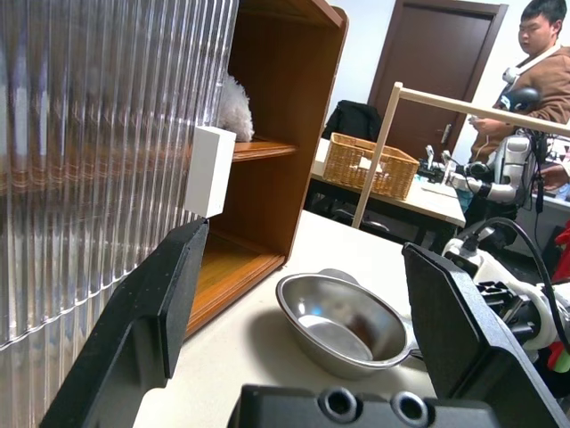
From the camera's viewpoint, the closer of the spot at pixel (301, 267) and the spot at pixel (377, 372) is the spot at pixel (377, 372).
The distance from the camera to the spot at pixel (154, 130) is 196 millimetres.
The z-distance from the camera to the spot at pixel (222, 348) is 329 millimetres.
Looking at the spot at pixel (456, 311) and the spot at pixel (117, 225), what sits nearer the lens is the spot at pixel (456, 311).
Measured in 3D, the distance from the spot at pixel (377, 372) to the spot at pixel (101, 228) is 290 millimetres.
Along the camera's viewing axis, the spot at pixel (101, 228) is 184 millimetres out.
